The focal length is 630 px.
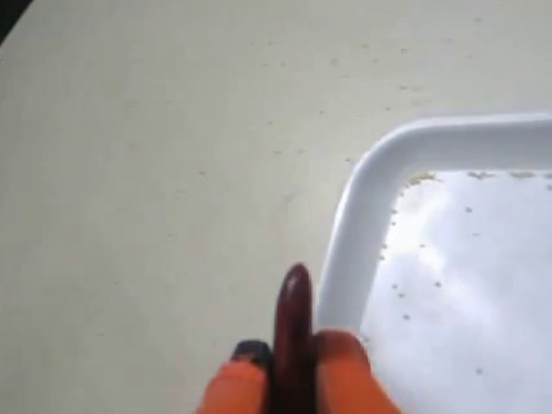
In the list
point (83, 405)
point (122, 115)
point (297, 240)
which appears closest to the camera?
point (297, 240)

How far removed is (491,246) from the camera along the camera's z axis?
0.20m

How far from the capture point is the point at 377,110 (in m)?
0.26

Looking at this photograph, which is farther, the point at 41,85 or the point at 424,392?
the point at 41,85

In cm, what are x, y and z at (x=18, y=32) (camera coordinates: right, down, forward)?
(-22.5, -15.2, 56.4)

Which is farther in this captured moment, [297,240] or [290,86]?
[290,86]

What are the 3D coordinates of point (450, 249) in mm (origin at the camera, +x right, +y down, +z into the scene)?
(58, 14, 210)

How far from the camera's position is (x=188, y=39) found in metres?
0.38

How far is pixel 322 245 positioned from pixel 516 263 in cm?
7.8

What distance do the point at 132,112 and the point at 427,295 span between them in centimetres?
23.8

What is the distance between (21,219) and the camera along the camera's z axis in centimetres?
41.4

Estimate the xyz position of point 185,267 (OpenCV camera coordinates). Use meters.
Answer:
(-0.042, 0.028, 0.295)

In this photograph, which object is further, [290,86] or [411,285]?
[290,86]

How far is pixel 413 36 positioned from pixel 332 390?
205 mm

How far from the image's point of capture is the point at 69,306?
339mm

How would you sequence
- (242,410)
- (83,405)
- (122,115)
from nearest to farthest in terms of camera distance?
(242,410) → (83,405) → (122,115)

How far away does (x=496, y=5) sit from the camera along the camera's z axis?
24.6cm

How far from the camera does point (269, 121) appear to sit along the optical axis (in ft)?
0.99

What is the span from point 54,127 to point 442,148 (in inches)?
11.96

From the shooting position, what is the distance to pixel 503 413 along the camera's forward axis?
178 mm

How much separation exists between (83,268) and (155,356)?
0.09 m

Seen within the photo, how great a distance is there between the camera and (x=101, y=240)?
0.35 meters

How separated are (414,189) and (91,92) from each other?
272 mm
